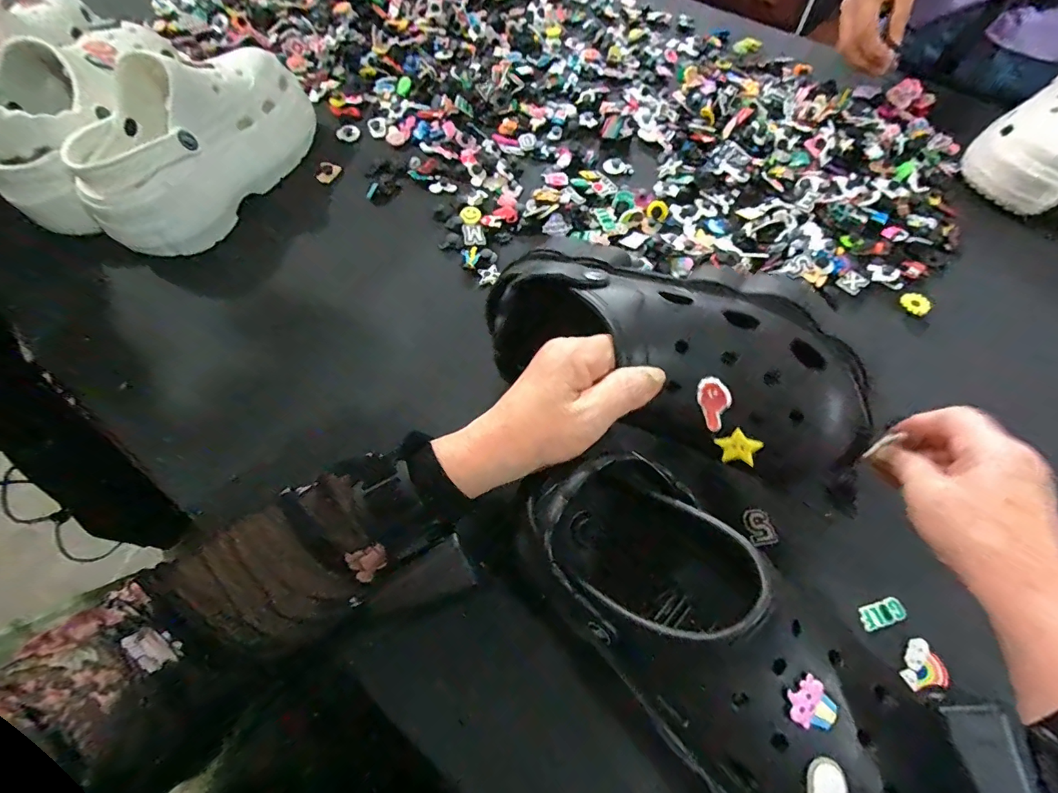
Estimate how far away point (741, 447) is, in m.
0.28
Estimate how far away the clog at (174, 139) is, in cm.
42.7
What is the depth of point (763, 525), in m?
0.34
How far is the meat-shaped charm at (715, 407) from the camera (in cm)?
27.2
